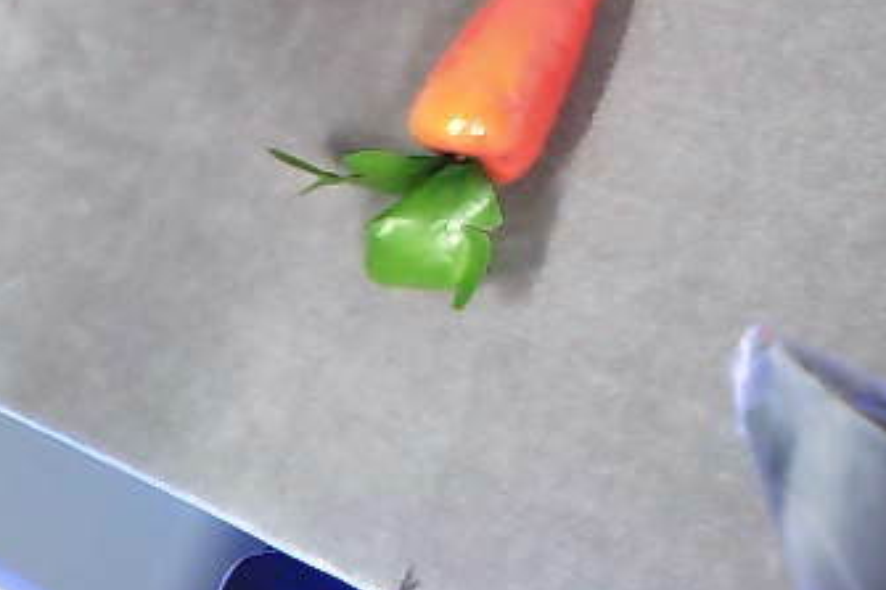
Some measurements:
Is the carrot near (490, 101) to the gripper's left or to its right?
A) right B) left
A
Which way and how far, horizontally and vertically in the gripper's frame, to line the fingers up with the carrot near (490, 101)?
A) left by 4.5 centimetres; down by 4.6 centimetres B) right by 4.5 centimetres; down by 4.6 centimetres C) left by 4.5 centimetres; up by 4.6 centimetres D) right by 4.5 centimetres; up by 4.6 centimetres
B
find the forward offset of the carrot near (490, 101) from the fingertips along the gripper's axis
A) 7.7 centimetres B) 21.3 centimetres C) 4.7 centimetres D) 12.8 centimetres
B
